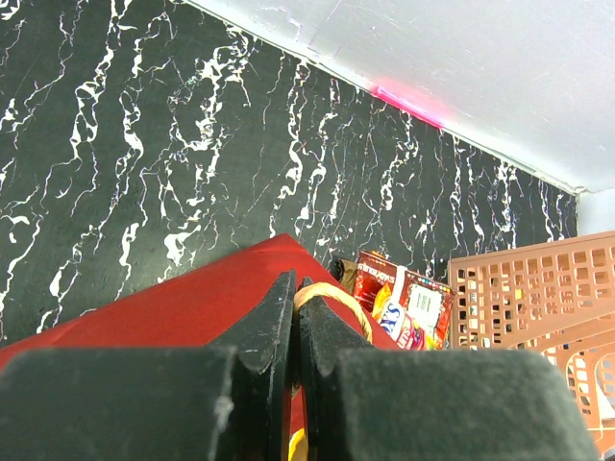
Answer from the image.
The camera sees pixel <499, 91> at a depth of 0.641 m.
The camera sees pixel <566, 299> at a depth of 0.475 m.
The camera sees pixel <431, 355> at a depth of 0.033 m.
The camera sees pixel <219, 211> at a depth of 0.491 m.
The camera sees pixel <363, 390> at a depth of 0.031 m.
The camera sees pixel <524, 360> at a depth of 0.033 m.
